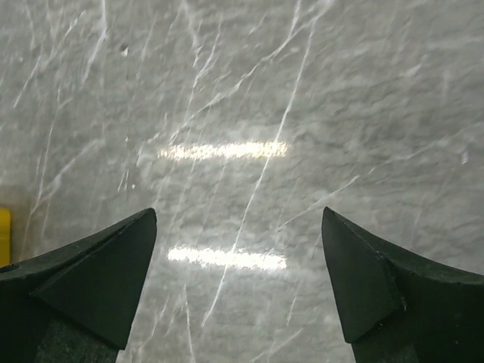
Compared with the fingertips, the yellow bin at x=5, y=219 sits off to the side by 32.9 centimetres to the left.
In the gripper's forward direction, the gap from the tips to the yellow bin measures 13.3 centimetres.
